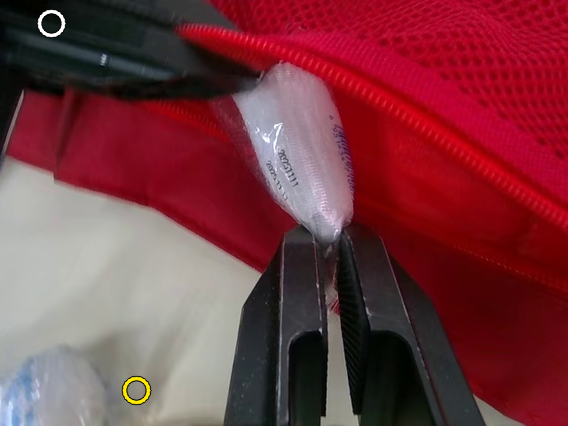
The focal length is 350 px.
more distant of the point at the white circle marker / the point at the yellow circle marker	the point at the yellow circle marker
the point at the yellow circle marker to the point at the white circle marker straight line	11.5 centimetres
